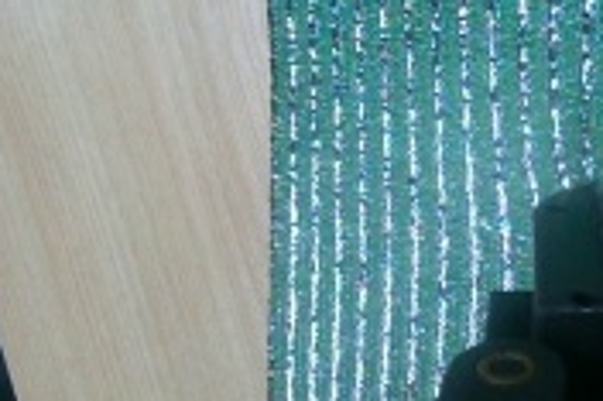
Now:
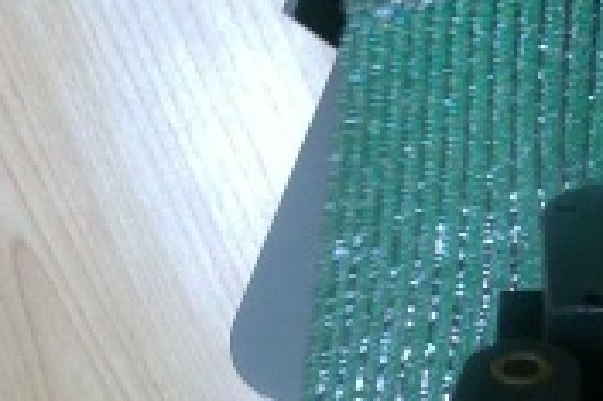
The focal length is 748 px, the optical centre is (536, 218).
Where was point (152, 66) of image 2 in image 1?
out of view
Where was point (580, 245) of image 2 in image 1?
on the gripper
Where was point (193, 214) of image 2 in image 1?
out of view
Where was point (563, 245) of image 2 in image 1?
on the gripper
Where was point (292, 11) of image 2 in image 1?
out of view
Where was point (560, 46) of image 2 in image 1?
moved
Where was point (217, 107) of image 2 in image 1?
out of view
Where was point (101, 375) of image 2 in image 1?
out of view
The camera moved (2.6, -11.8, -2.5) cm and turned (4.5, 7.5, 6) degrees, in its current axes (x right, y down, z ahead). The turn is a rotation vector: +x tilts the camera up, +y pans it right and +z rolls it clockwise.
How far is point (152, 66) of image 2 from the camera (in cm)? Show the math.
Match in image 1: out of view, so can't triangulate
Estimated depth ≈ 22.1 cm
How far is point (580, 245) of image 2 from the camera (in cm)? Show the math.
Match in image 1: it moves with the camera, so can't triangulate
Estimated depth ≈ 9.2 cm
